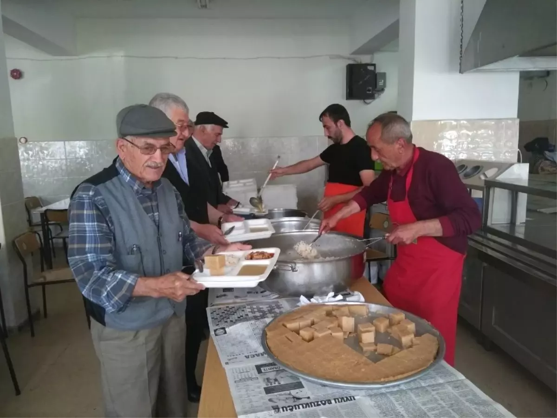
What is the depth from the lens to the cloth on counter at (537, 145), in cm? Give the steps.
Opposite edges: (524, 149), (553, 144)
True size parallel to the image plane ≈ 34.7 cm
Size in the image = √((553 - 524)² + (149 - 144)²) = 29 px
Focal length ≈ 430 px
Depth = focal length · true size / size in the image = 430 · 34.7 / 29 = 514.5 cm
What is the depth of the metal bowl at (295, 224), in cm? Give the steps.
Opposite edges: (272, 225), (320, 222)
True size parallel to the image plane ≈ 28.4 cm
Size in the image = √((320 - 272)² + (225 - 222)²) = 48 px
Depth = focal length · true size / size in the image = 430 · 28.4 / 48 = 254.4 cm
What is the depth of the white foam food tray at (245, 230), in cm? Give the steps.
Opposite edges: (224, 235), (274, 229)
True size parallel to the image plane ≈ 25.0 cm
Size in the image = √((274 - 224)² + (235 - 229)²) = 50 px
Depth = focal length · true size / size in the image = 430 · 25.0 / 50 = 215.0 cm
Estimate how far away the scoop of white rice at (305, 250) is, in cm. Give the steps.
Opposite edges: (294, 249), (316, 249)
True size parallel to the image plane ≈ 9.6 cm
Size in the image = 316 - 294 = 22 px
Depth = focal length · true size / size in the image = 430 · 9.6 / 22 = 187.6 cm
